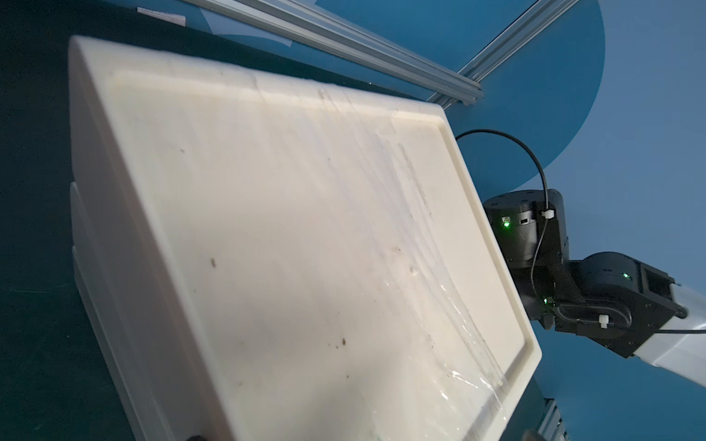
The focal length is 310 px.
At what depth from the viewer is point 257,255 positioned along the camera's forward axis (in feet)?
0.316

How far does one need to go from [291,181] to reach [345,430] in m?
0.082

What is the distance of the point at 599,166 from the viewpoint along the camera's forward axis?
56.6 centimetres

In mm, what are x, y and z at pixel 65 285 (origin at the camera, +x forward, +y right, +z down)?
(233, -213, 46)

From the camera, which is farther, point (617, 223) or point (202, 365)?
point (617, 223)

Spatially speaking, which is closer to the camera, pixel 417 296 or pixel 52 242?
pixel 417 296

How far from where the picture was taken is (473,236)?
0.624ft

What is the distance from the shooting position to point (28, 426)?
0.631 ft

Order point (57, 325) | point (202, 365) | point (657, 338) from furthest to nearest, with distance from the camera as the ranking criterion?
1. point (657, 338)
2. point (57, 325)
3. point (202, 365)

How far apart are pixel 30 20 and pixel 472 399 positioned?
1.415ft

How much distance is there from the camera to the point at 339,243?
4.72 inches

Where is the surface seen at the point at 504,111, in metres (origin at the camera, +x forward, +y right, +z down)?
(0.668, 0.317, -0.208)

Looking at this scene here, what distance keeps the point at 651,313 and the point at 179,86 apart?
0.353 meters

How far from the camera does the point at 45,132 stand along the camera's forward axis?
0.266 meters

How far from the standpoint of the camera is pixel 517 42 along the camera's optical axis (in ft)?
2.085

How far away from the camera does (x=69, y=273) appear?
23.8 cm

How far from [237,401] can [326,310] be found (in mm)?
38

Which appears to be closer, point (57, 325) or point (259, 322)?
point (259, 322)

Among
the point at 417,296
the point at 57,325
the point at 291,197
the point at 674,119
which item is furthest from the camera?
the point at 674,119

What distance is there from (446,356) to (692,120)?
63.6 centimetres

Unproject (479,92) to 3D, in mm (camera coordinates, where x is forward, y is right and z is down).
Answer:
(689, 270, -249)

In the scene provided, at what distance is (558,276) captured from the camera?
0.910 ft

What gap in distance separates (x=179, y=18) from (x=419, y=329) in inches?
16.54
